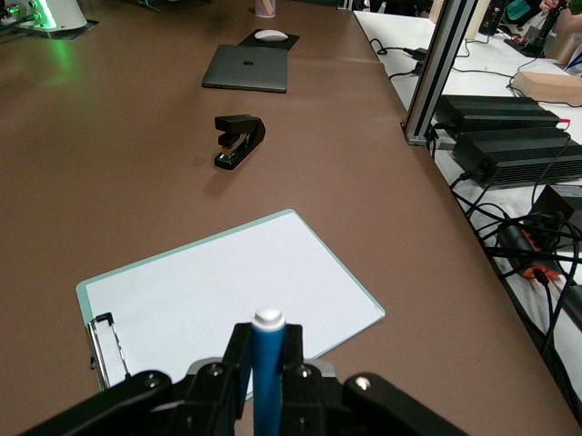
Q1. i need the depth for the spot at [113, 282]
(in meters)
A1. About 0.427 meters.

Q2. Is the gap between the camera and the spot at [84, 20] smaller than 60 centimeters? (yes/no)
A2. No

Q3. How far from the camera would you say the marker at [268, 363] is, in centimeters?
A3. The camera is 15.0 centimeters from the marker at [268, 363].

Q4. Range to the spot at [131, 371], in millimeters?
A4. Its depth is about 349 millimeters.

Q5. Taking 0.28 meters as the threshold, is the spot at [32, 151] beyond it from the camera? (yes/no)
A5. Yes

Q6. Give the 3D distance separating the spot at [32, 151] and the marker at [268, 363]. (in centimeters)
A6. Straight line: 67.0 centimeters.

